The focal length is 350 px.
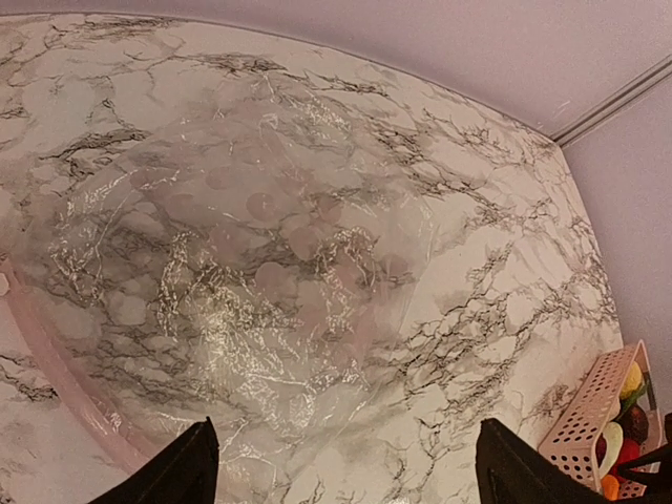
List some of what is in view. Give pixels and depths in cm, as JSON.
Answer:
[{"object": "zip-top bag", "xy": [242, 282], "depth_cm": 26.4}, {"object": "zipper", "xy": [63, 368], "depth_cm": 18.0}]

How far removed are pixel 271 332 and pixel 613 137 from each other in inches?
32.52

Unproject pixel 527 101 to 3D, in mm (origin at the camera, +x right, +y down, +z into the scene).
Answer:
(372, -316, 599)

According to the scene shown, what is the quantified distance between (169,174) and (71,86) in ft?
0.488

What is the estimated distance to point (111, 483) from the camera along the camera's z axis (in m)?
0.168

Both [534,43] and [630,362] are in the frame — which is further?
[534,43]

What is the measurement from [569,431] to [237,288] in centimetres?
40.9

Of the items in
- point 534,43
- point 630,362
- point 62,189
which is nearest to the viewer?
point 62,189

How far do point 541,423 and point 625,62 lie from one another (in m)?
0.692

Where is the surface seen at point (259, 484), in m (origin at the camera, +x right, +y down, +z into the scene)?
(-0.059, 0.162, 0.215)

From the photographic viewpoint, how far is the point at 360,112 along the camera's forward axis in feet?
1.299

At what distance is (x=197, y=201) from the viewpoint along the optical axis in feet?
0.881

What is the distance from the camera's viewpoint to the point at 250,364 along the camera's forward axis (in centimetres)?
24.5

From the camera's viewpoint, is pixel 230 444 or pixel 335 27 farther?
pixel 335 27

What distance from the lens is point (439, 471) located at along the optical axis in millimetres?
282

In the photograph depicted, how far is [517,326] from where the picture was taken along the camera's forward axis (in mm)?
398

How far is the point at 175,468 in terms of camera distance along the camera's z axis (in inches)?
2.70

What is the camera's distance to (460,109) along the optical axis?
20.35 inches
